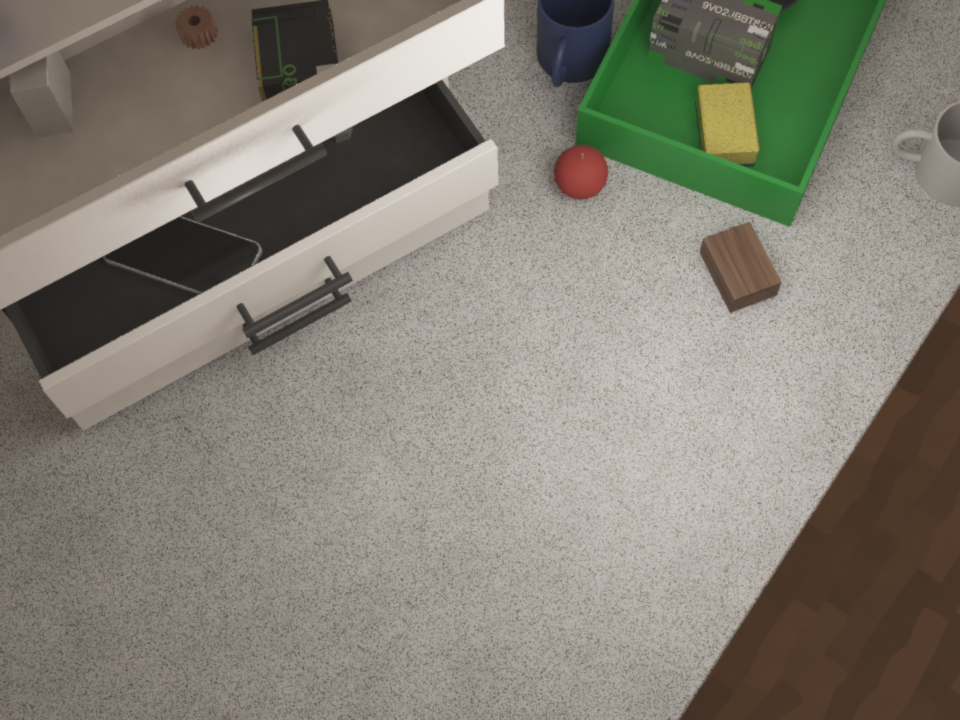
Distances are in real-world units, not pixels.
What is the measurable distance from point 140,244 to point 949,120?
88.9 cm

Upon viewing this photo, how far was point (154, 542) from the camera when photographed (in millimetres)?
1438

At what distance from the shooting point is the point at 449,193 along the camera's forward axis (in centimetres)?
143.3

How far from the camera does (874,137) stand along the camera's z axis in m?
1.600

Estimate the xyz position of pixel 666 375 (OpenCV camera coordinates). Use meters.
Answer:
(0.199, 0.017, 1.494)

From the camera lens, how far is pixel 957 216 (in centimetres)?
155.8

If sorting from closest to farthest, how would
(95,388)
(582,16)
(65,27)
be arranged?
(65,27)
(95,388)
(582,16)

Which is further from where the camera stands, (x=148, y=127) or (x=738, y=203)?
(x=738, y=203)

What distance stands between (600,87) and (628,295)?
0.795 ft

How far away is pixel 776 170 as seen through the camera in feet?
5.196

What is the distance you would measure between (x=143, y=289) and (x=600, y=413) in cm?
49.2

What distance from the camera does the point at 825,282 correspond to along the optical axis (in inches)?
60.28

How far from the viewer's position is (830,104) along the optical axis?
1616 mm

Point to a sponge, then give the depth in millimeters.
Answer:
(727, 122), 1569 millimeters

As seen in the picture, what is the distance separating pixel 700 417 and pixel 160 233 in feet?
1.955

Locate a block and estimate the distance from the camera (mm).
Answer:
(740, 267), 1503 mm

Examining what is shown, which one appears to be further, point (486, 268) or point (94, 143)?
point (486, 268)

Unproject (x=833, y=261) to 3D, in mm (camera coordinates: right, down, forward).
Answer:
(389, -108, 1541)

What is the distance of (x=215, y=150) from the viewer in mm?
1119
